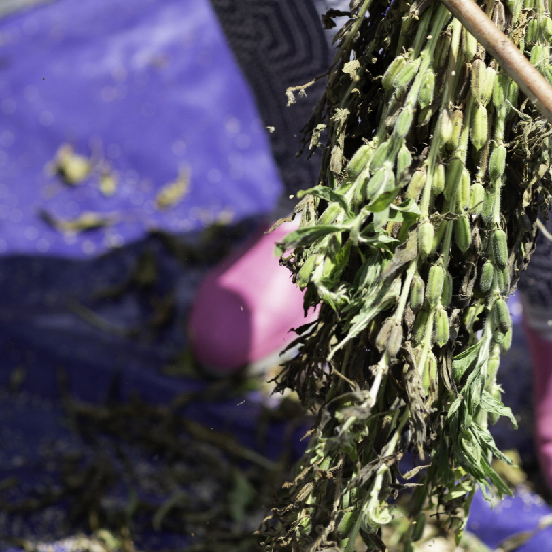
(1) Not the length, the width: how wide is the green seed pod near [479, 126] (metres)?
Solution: 0.009
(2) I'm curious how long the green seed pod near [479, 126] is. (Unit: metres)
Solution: 0.024
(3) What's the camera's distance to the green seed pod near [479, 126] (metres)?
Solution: 0.628
